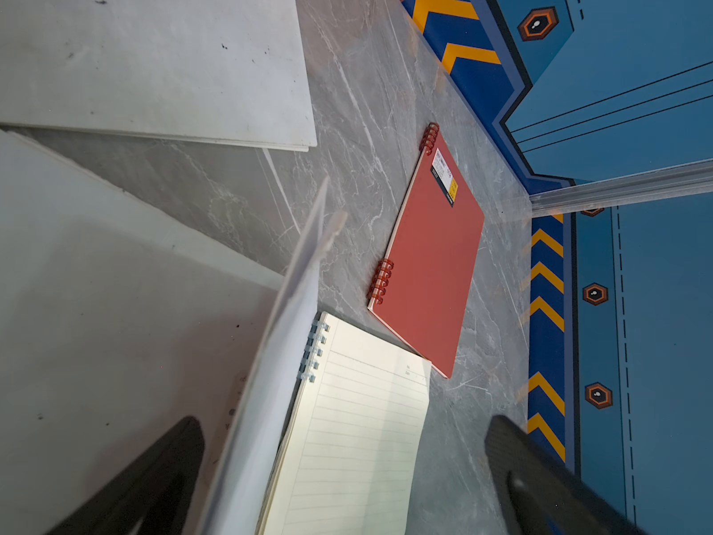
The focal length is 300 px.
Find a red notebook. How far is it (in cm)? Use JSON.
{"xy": [423, 275], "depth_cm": 36.3}
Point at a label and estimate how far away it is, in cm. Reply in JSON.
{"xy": [440, 170], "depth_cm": 40.1}
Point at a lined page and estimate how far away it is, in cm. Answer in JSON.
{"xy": [342, 482], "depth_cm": 25.8}
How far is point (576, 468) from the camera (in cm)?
58.8
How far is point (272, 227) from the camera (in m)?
0.226
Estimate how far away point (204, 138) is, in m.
0.191
